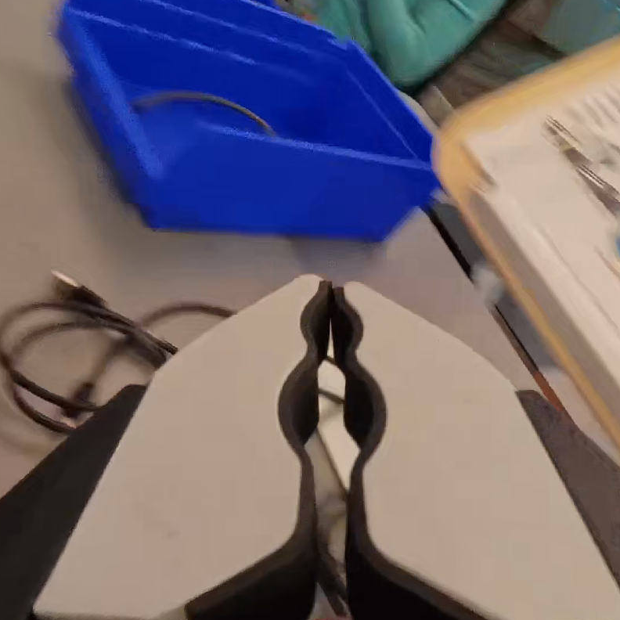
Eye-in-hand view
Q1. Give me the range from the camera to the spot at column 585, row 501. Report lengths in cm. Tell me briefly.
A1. The camera sees the spot at column 585, row 501 at a depth of 7.6 cm.

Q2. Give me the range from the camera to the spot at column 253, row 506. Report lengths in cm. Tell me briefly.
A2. The camera sees the spot at column 253, row 506 at a depth of 7.6 cm.

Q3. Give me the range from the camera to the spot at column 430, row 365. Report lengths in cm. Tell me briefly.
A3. The camera sees the spot at column 430, row 365 at a depth of 10.0 cm.

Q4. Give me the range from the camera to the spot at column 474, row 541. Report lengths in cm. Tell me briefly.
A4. The camera sees the spot at column 474, row 541 at a depth of 7.2 cm.

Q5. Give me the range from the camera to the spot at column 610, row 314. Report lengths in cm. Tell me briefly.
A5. The camera sees the spot at column 610, row 314 at a depth of 31.9 cm.

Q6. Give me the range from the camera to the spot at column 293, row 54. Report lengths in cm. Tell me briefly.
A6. The camera sees the spot at column 293, row 54 at a depth of 64.1 cm.

